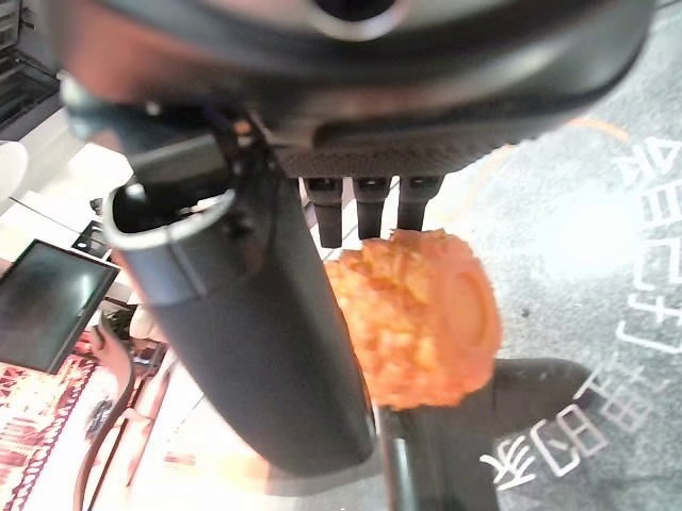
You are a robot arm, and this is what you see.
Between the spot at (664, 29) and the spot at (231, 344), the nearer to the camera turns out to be the spot at (231, 344).
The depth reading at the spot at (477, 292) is 13.2 cm.
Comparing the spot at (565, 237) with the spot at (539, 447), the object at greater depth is the spot at (565, 237).
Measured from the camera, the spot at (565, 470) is 15.4 cm away.
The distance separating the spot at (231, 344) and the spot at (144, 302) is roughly 1.7 cm.
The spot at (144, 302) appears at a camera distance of 5.8 cm.
